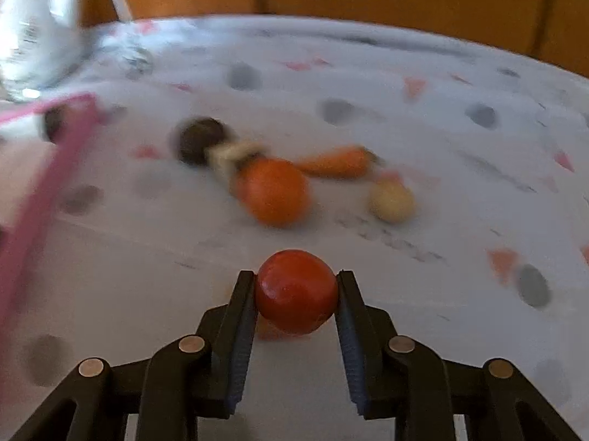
Would getting the red tomato located at (x=295, y=293) to the pale round fruit located at (x=390, y=200) involve moving it closer to the camera or farther from the camera?
Options: farther | closer
Answer:
farther
Which way, up or down in the image, would the red tomato located at (x=295, y=293) have to slide to end up at the carrot?
Options: down | up
Answer:
up
Pick the red tomato located at (x=295, y=293) as your reference: is the pale round fruit located at (x=390, y=200) to the left or to the right in the frame?
Options: left | right
Answer:
right
To reach the red tomato located at (x=295, y=293), which vertical direction in the picture must the pale round fruit located at (x=390, y=200) travel?
Options: down | up
Answer:
down
Fingers open to 1 centimetre. Is the red tomato located at (x=295, y=293) narrow enough for them?
Options: No | Yes
Answer:
No
If the gripper picked up the red tomato located at (x=295, y=293), would it bring it closer to the camera or farther from the camera to place it at the carrot?
Options: closer | farther
Answer:
farther
